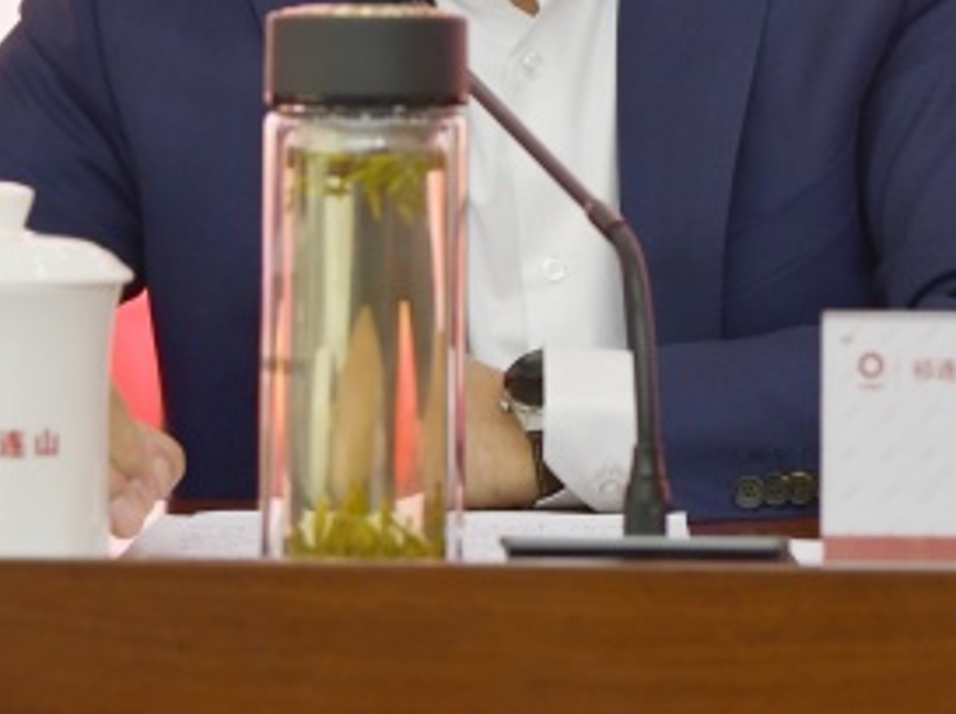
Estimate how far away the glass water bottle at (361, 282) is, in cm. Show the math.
Edges: (364, 6), (354, 562)
Real span ≈ 18.9 cm
Apparent span = sqrt((364 - 354)^2 + (562 - 6)^2) = 556 px
Focal length ≈ 4520 px
Depth = focal length * real span / apparent span = 4520 * 18.9 / 556 = 153.6 cm
